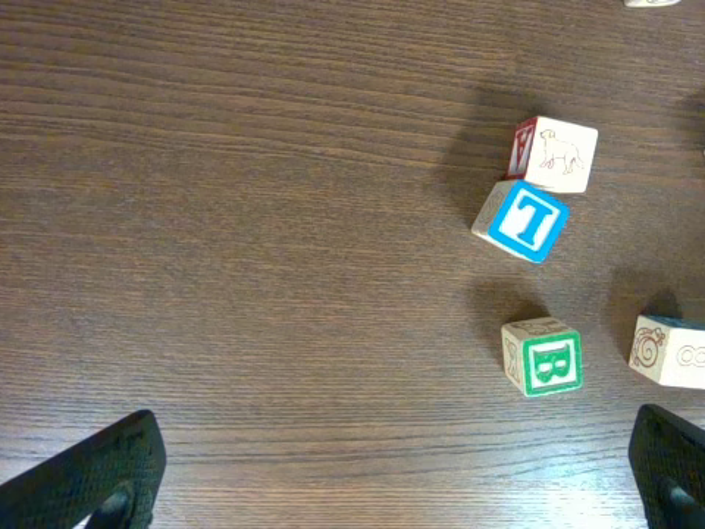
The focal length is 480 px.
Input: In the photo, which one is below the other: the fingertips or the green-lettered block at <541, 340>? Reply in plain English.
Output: The fingertips appear below the green-lettered block at <541, 340> in the photo.
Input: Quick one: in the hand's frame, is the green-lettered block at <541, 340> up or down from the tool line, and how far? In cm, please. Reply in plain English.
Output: For the arm to point straight at the green-lettered block at <541, 340>, its up/down shift in the gripper's own frame is 6.3 centimetres down.
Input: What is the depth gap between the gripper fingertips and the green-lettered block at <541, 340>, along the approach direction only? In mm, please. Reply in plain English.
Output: Along the tool axis, the green-lettered block at <541, 340> sits beyond the tool tip by 122 millimetres.
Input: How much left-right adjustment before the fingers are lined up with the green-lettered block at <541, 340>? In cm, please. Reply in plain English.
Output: The lateral shift required before the jaws line up with the green-lettered block at <541, 340> is 6.8 centimetres to the right.
